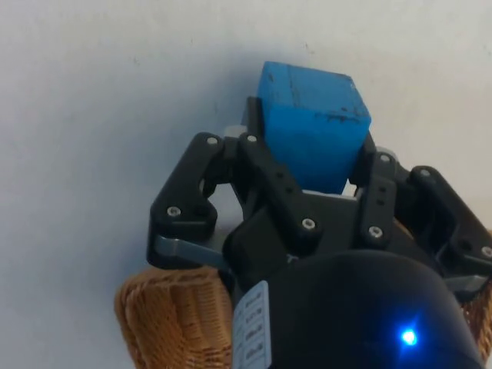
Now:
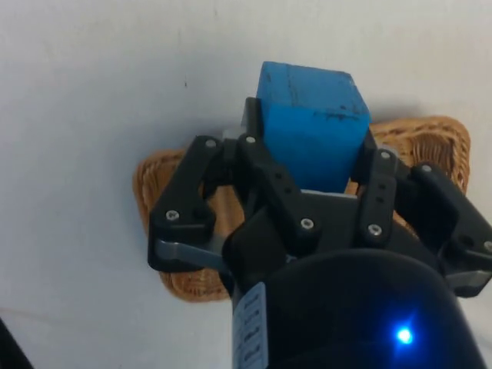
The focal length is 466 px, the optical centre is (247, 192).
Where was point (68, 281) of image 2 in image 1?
out of view
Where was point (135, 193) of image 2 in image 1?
[117, 316]
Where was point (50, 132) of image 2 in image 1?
[17, 234]
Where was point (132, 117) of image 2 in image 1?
[115, 217]
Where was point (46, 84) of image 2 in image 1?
[10, 185]
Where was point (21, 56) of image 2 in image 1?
out of view
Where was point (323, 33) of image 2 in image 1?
hidden
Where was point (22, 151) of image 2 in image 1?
out of view
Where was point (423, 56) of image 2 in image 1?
[461, 152]
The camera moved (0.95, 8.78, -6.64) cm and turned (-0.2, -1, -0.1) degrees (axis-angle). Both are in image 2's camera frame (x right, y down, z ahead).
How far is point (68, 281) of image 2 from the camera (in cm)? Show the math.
Match in image 1: out of view, so can't triangulate
Depth ≈ 56.7 cm
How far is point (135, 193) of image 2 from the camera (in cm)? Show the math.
Match in image 1: (117, 316)
Lens distortion: small
Without the rotation = (117, 316) rotated by (0.2, 1, 0.1) degrees = (126, 313)
Disparity in y = 313 - 193 = 120 px
Pixels from centre = 313 - 192 = 121 px
Depth = (focal length · move down - pixels from centre · move ahead) / disparity = (466 · 8.78 - 121 · (-6.64)) / 120 = (4091.48 - (-803.44)) / 120 = 4894.92 / 120 = 40.8 cm
